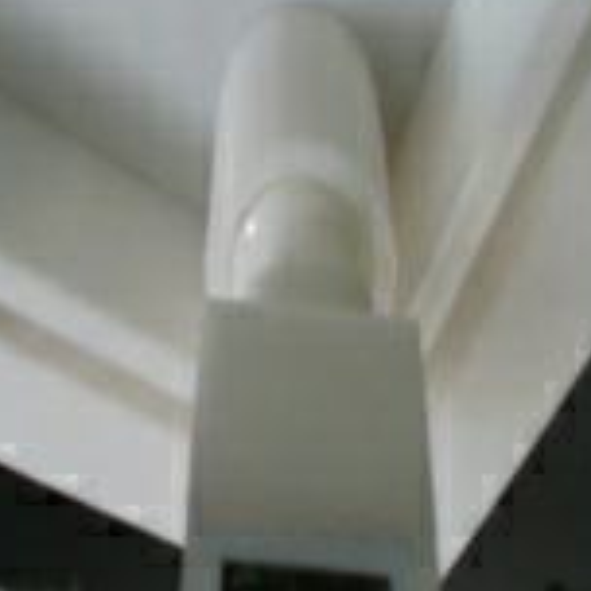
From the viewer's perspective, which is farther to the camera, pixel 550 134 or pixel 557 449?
pixel 557 449

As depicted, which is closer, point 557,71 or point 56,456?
point 557,71

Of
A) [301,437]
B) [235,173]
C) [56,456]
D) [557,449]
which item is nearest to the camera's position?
[301,437]

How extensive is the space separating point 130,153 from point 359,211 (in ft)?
0.17

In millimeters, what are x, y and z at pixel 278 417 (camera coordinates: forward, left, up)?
(78, 2, -9)

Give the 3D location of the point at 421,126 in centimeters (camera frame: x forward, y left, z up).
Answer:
(11.6, -2.4, 1.8)

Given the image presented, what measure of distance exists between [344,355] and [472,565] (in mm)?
118

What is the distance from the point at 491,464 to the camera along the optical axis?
0.12 meters

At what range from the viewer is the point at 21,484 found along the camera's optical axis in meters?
0.17

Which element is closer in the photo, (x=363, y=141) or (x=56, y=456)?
(x=363, y=141)

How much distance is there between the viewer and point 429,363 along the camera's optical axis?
0.12 metres

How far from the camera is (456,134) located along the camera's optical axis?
10.5cm

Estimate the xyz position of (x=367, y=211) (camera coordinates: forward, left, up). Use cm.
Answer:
(9.9, -1.2, 0.8)

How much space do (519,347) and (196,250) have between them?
0.207 feet

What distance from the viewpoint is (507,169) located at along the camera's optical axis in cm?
9.7

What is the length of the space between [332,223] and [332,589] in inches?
1.56

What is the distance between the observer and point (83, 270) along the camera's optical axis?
0.362ft

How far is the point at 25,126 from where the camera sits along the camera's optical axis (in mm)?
119

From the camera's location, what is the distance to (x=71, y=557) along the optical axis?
0.18m

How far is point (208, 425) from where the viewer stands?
0.255 feet

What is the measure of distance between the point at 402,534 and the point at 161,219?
7.3 centimetres

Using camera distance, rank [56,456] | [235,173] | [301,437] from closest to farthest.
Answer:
1. [301,437]
2. [235,173]
3. [56,456]
